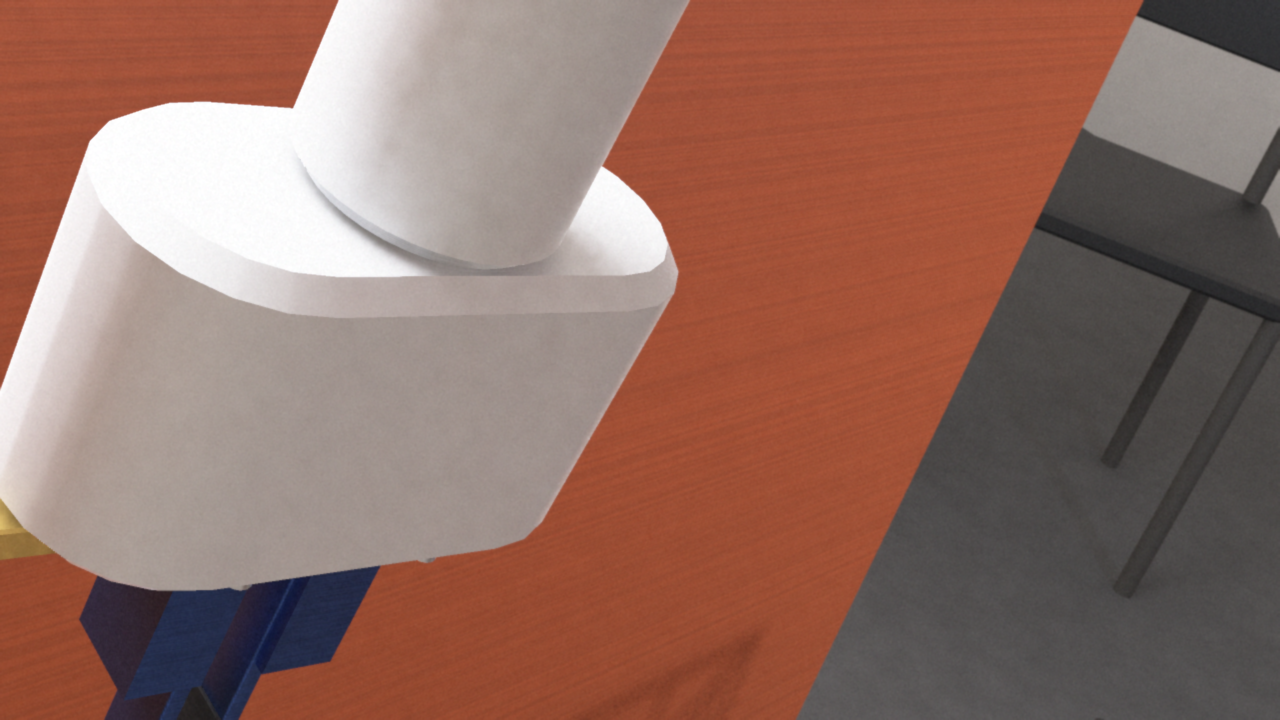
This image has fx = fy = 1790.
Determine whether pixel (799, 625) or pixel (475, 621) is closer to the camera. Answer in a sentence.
Pixel (475, 621) sits closer.
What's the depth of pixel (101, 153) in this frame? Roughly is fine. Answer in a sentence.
Its depth is about 23cm.
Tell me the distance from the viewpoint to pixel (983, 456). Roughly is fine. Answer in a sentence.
It's 262cm away.
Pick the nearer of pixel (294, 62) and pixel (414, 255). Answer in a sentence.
Pixel (414, 255) is nearer the lens.
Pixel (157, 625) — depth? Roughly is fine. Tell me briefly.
Roughly 27cm from the viewpoint.
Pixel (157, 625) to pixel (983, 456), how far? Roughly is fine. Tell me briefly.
approx 242cm
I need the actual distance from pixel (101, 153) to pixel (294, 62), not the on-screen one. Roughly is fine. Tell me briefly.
17cm
